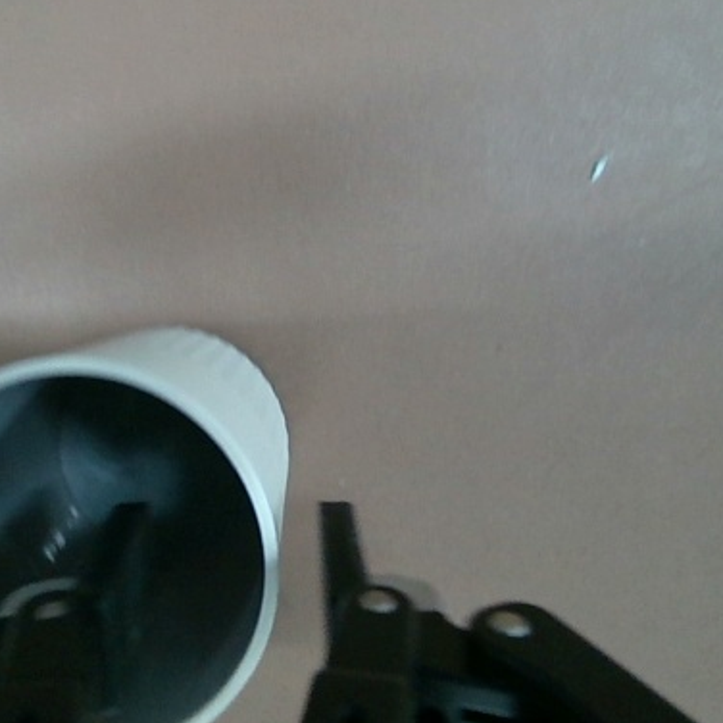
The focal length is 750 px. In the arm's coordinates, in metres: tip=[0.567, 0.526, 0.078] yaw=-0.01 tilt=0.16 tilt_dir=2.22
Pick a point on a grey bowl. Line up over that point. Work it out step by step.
Grey bowl: at (208, 514)
Going straight down, the gripper lands at: (271, 452)
Offset right in the image ≈ -0.017 m
Offset up in the image ≈ -0.014 m
Image right, in the arm's axes = (cos(yaw), sin(yaw)) = (cos(-0.01), sin(-0.01)) = (1.000, -0.010)
Image up, in the arm's axes = (-sin(yaw), cos(yaw)) = (0.010, 1.000)
Move = offset right × image right + offset up × image up = -0.017 × (1.000, -0.010) + (-0.014) × (0.010, 1.000) = (-0.017, -0.014) m
New position = tip + move = (0.567, 0.526) + (-0.017, -0.014) = (0.550, 0.512) m
Length of the move = √((-0.017)² + (-0.014)²) = 0.022 m
Already lined up (within 0.02 m)? 0.022 ≥ 0.02, so no
